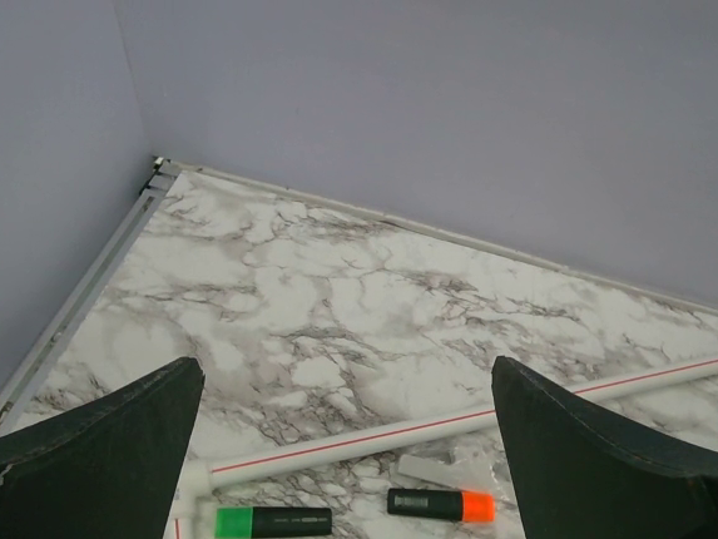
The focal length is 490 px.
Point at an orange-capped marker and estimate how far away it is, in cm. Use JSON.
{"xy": [463, 507], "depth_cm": 47.5}
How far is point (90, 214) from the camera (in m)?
0.598
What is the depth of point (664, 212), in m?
0.602
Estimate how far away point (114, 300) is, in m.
0.555
